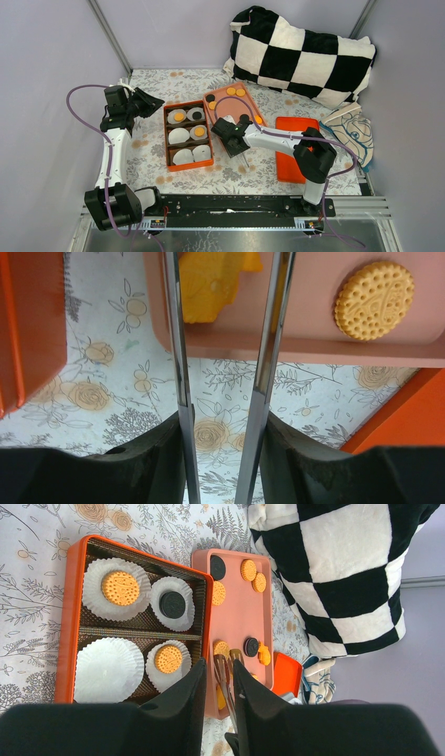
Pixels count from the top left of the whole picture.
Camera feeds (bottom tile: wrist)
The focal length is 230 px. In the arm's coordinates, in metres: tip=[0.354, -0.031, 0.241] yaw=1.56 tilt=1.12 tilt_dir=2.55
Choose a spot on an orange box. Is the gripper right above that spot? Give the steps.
Orange box: at (67, 624)
Where the gripper would land: (96, 644)
Error right in the image ≈ -0.037 m
Error up in the image ≈ 0.026 m
Image right, in the arm's axes = (cos(yaw), sin(yaw)) = (cos(1.56), sin(1.56)) = (0.011, 1.000)
Image up, in the arm's axes = (-sin(yaw), cos(yaw)) = (-1.000, 0.011)
Move = error right · image right + error up · image up = -0.037 · (0.011, 1.000) + 0.026 · (-1.000, 0.011) = (-0.026, -0.037) m
Goal = tip + move = (0.354, -0.031) + (-0.026, -0.037) = (0.328, -0.068) m
Length of the move = √((-0.026)² + (-0.037)²) = 0.045 m
Lined up (within 0.02 m)? 0.045 ≥ 0.02, so no
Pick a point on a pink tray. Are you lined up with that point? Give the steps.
Pink tray: at (239, 617)
Where the gripper would land: (96, 644)
Error right in the image ≈ 0.301 m
Error up in the image ≈ 0.047 m
Image right, in the arm's axes = (cos(yaw), sin(yaw)) = (cos(1.56), sin(1.56)) = (0.011, 1.000)
Image up, in the arm's axes = (-sin(yaw), cos(yaw)) = (-1.000, 0.011)
Move = error right · image right + error up · image up = 0.301 · (0.011, 1.000) + 0.047 · (-1.000, 0.011) = (-0.044, 0.302) m
Goal = tip + move = (0.354, -0.031) + (-0.044, 0.302) = (0.310, 0.271) m
Length of the move = √((-0.044)² + 0.302²) = 0.305 m
Lined up (within 0.02 m)? 0.305 ≥ 0.02, so no
